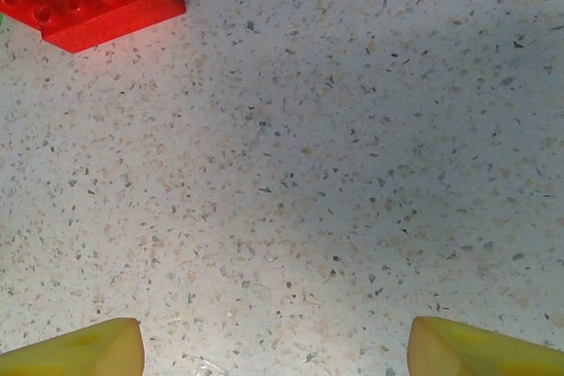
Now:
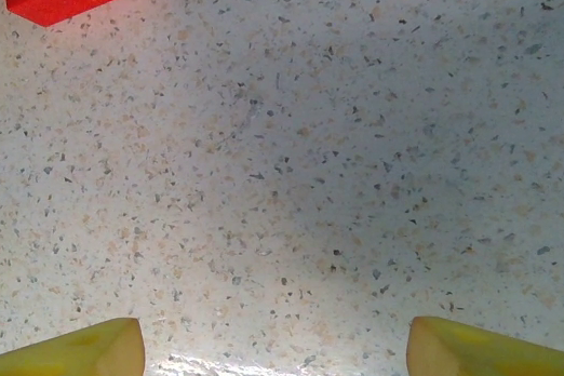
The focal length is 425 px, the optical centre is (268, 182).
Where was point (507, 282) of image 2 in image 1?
[487, 285]
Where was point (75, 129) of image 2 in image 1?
[98, 145]
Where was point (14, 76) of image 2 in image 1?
[43, 97]
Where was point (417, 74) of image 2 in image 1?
[407, 100]
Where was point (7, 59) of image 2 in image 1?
[36, 82]
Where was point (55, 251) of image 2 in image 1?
[78, 257]
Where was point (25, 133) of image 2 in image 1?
[52, 149]
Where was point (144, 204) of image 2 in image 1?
[161, 215]
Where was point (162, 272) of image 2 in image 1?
[177, 277]
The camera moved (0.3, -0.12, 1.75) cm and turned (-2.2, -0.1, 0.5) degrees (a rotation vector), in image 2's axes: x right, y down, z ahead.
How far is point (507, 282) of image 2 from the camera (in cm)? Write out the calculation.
Same point in image 1: (487, 285)
Lens distortion: small
With the camera's turn undone = (487, 285) rotated by (2.2, 0.1, -0.5) degrees = (487, 266)
Shift in x = 487 − 507 = -20 px
Pixels from centre = 487 − 268 = 219 px
Depth = (focal length × move right − pixels from centre × move ahead) / shift = (425 × 0.3 − 219 × 1.75) / (-20) = (127.5 − 383.25) / (-20) = -255.75 / (-20) = 12.8 cm
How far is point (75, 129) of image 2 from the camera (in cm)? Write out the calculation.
Same point in image 1: (98, 145)
Lens distortion: small
With the camera's turn undone = (98, 145) rotated by (2.2, 0.1, -0.5) degrees = (98, 130)
Shift in x = 98 − 75 = 23 px
Pixels from centre = 98 − 268 = -170 px
Depth = (focal length × move right − pixels from centre × move ahead) / shift = (425 × 0.3 − (-170) × 1.75) / 23 = (127.5 − (-297.5)) / 23 = 425 / 23 = 18.5 cm
